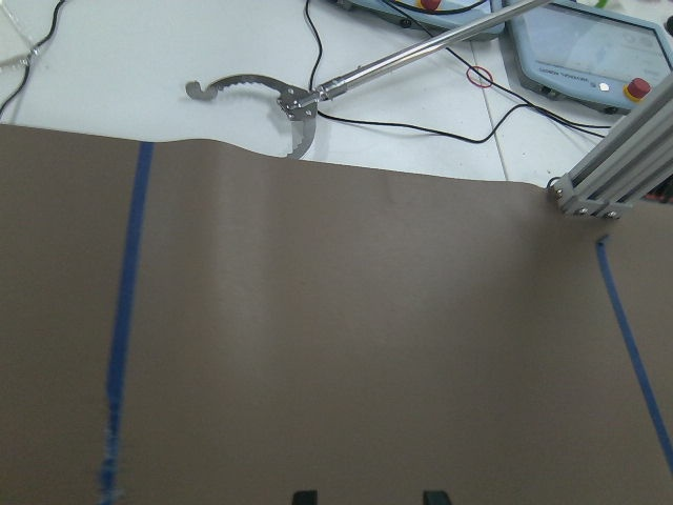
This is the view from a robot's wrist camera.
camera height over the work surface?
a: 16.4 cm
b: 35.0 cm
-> b: 35.0 cm
